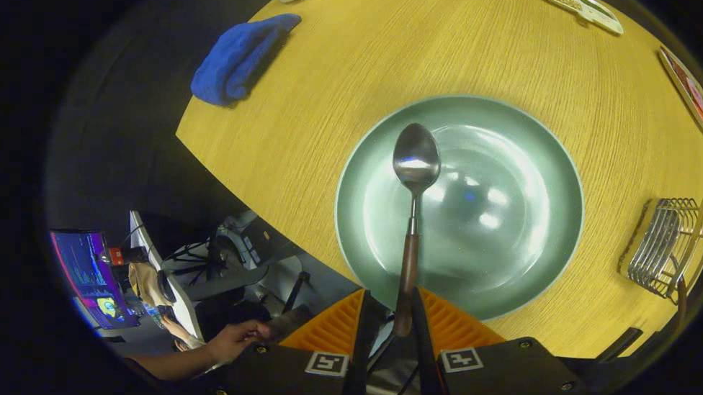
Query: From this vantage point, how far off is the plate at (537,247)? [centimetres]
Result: 14.5 centimetres
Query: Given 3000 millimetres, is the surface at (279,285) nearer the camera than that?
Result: yes
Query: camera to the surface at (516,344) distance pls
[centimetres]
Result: 5.7 centimetres
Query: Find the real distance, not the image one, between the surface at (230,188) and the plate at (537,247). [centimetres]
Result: 36.2 centimetres
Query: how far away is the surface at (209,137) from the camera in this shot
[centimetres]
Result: 33.8 centimetres
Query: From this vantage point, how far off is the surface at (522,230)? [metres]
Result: 0.154 metres
